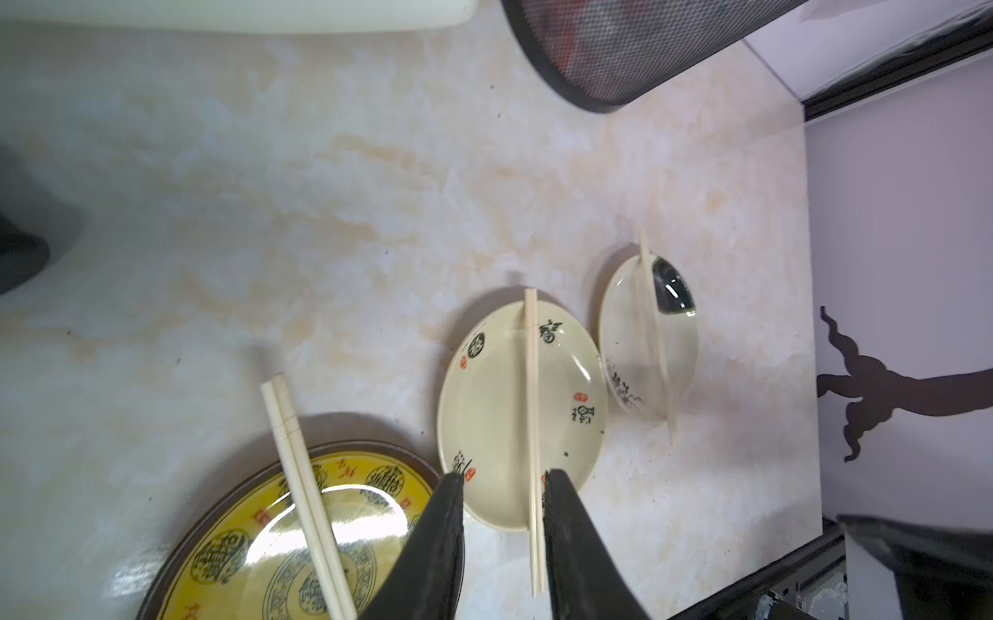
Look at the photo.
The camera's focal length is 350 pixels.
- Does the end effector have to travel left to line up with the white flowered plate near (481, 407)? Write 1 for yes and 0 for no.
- 1
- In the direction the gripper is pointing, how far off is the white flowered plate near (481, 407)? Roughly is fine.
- 12 centimeters
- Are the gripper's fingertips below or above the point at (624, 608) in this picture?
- above
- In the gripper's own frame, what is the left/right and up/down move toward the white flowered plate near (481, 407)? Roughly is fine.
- 1 centimeter left, 9 centimeters down
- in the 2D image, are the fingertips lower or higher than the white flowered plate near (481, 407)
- lower
